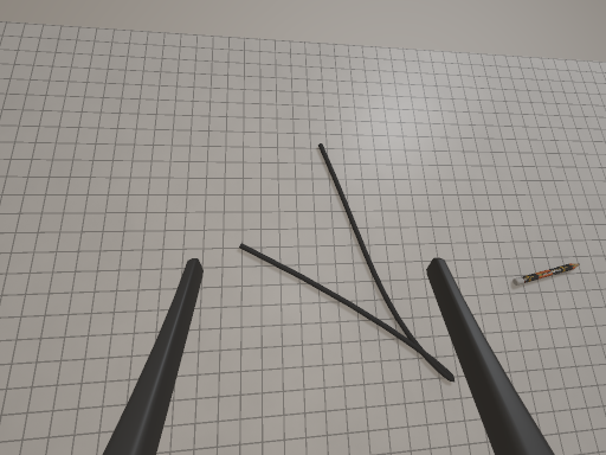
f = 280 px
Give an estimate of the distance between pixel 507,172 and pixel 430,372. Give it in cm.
around 29.5 cm
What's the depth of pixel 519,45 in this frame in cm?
around 143.3 cm
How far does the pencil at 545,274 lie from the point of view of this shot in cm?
around 35.3 cm
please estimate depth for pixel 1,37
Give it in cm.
around 36.0 cm
